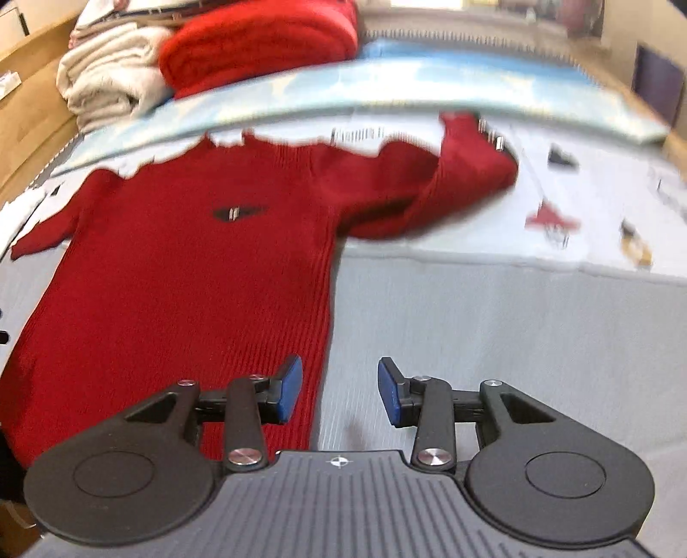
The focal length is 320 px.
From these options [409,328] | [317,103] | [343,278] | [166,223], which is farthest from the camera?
[317,103]

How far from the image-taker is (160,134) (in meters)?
0.634

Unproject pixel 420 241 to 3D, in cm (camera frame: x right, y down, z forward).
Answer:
(8.4, -4.9, 32.8)

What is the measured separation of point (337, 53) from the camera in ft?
2.168

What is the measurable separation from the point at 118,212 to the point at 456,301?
0.523m

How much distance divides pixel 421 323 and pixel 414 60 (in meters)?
0.717

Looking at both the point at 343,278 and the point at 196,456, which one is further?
the point at 343,278

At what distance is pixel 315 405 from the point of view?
0.795 feet

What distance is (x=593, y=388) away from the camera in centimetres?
20.7

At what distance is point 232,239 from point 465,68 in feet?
2.280

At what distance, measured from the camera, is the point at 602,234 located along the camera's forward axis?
29.7cm

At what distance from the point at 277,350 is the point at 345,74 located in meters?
0.671

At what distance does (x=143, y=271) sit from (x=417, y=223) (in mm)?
336

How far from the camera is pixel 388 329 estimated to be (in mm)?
274

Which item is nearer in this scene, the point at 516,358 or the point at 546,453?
the point at 546,453

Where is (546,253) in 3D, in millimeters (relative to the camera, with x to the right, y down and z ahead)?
(223, -37, 295)

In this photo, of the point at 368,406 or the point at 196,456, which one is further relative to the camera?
the point at 368,406

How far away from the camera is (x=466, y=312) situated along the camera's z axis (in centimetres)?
27.2

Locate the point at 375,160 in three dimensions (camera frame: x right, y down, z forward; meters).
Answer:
(0.046, -0.168, 0.400)

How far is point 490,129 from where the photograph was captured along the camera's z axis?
451mm

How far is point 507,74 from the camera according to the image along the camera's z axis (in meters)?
0.598

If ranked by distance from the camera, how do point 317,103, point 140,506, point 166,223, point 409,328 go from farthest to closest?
1. point 317,103
2. point 166,223
3. point 409,328
4. point 140,506

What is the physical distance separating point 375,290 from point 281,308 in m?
0.088
